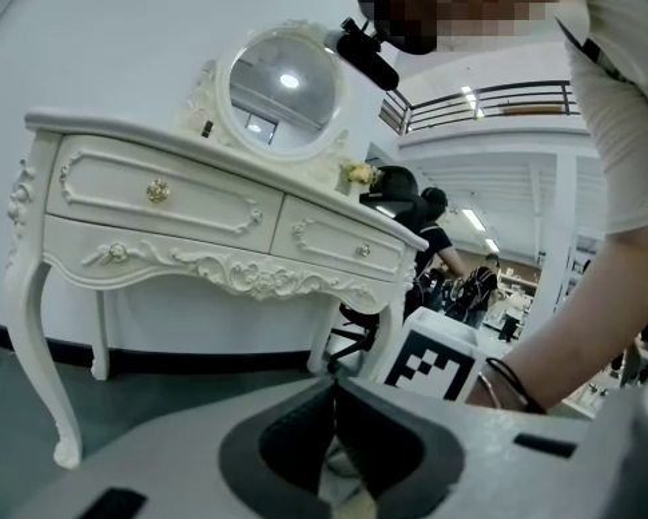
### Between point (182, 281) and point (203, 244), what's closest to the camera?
point (203, 244)

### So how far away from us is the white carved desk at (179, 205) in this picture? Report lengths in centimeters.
27 cm

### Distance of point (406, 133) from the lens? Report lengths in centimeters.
326 cm

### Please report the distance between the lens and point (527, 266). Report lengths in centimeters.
410 cm

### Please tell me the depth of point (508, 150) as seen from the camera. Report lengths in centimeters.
175 cm

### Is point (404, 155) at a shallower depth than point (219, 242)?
no

